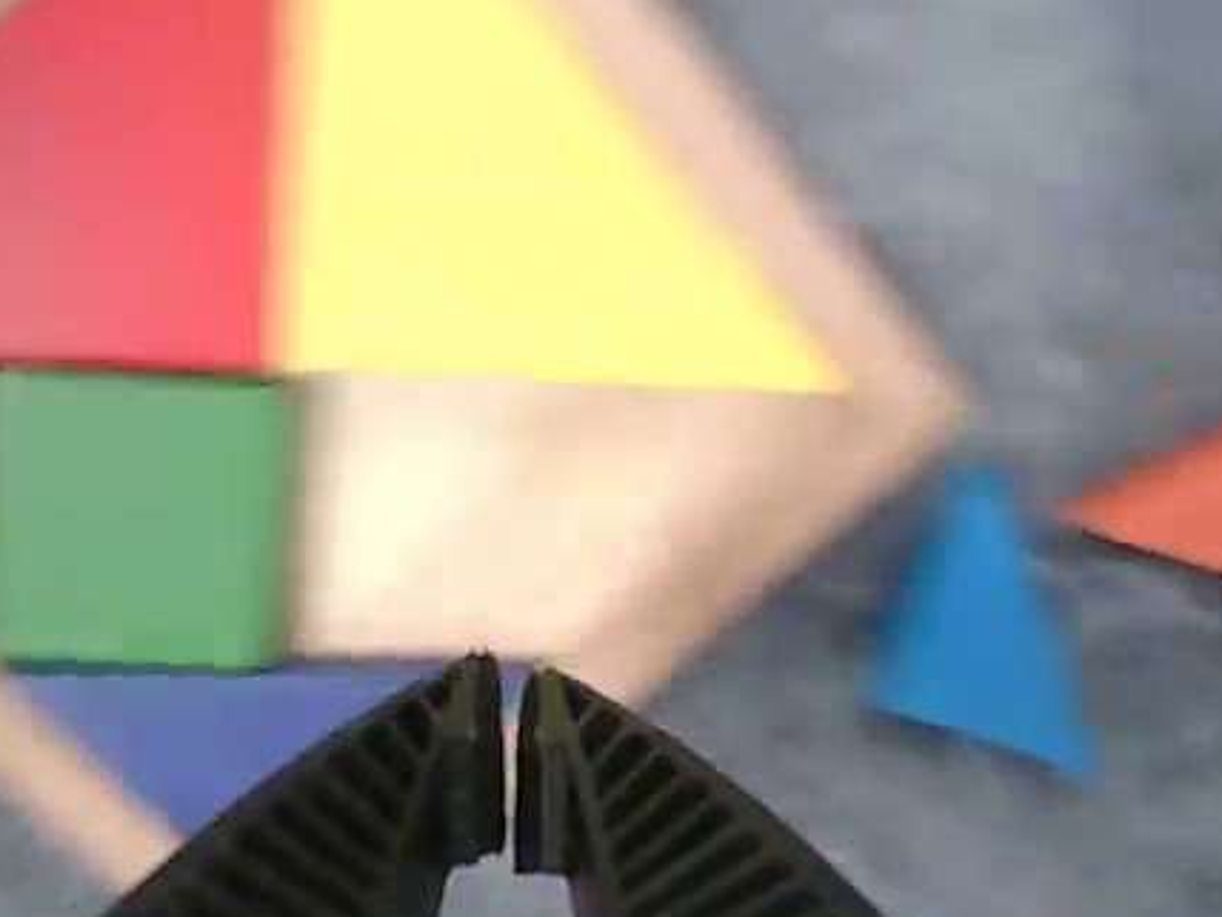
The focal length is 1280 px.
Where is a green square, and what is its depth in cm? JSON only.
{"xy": [132, 495], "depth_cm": 15.5}
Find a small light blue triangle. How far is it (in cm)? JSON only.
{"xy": [975, 661], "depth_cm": 17.1}
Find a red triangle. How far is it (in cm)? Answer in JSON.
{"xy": [55, 209], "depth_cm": 14.7}
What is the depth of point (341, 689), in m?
0.16
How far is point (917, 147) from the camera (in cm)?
16.4
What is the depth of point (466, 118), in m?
0.15
